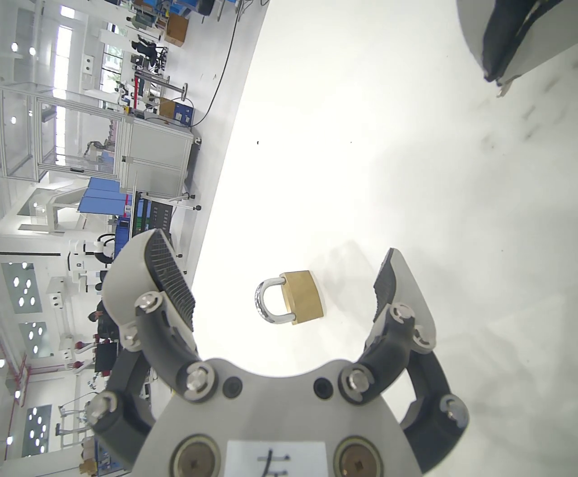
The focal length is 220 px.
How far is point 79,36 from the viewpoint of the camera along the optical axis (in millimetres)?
4176

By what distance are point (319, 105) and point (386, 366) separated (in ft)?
0.702

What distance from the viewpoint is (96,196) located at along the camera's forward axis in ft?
14.102

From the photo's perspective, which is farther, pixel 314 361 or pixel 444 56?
pixel 314 361

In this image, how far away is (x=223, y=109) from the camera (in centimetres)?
221.1

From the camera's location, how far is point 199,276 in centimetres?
44.7

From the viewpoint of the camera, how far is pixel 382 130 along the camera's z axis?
0.153 m

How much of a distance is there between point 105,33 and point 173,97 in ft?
9.615

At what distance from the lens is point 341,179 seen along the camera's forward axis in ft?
0.595

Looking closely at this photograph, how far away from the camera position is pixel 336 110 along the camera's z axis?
18.6 cm

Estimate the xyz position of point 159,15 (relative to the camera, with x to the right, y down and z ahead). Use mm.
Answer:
(-2611, -4789, 4169)

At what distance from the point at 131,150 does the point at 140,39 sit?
188.61 inches

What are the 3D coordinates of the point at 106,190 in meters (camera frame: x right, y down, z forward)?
(-3.655, -1.010, 4.359)

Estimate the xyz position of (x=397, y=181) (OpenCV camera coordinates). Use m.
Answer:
(0.080, -0.039, 0.145)

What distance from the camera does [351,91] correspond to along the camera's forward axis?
0.173 m

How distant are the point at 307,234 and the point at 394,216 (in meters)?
0.083

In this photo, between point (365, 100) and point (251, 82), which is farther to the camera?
point (251, 82)

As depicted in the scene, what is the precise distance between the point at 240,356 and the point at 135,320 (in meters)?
0.272

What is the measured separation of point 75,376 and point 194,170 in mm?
5130

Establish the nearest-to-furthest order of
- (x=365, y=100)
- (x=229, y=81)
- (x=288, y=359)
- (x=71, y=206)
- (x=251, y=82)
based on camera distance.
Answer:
(x=365, y=100) → (x=288, y=359) → (x=251, y=82) → (x=229, y=81) → (x=71, y=206)

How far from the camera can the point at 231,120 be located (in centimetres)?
204.5

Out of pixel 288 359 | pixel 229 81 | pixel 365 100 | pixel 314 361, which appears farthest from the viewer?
pixel 229 81

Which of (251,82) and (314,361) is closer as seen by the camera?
(314,361)
